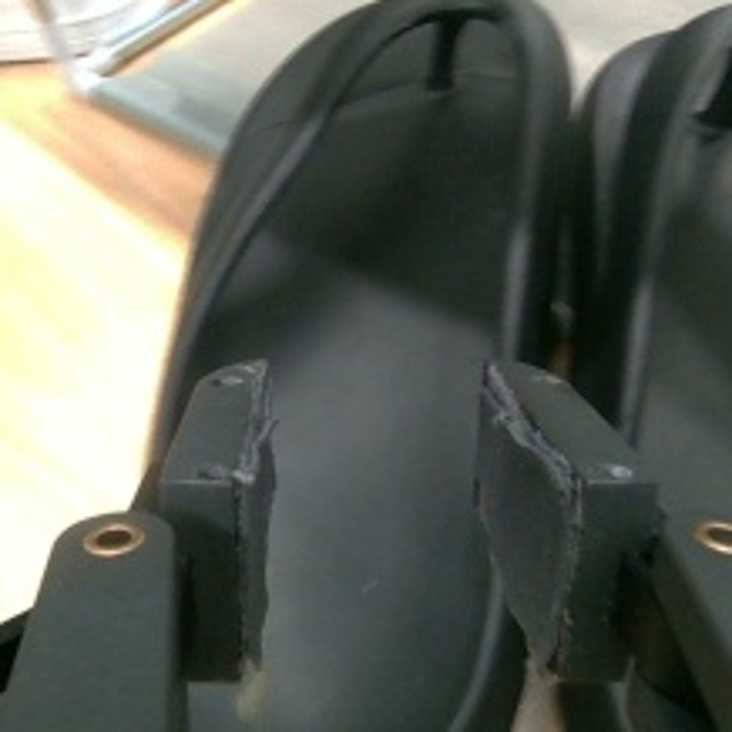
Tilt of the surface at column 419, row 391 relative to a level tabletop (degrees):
12
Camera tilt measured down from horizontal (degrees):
52
